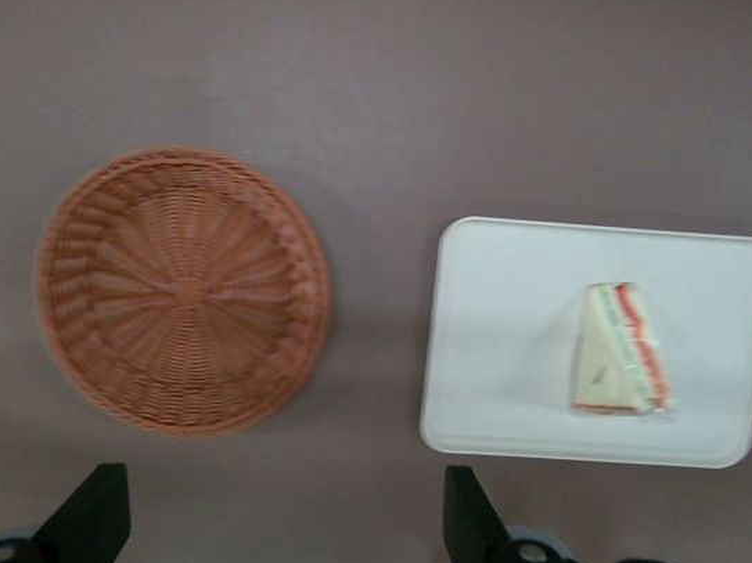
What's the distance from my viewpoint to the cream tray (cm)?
59.3
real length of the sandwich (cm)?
15.0
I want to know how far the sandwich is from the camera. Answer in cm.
57.6
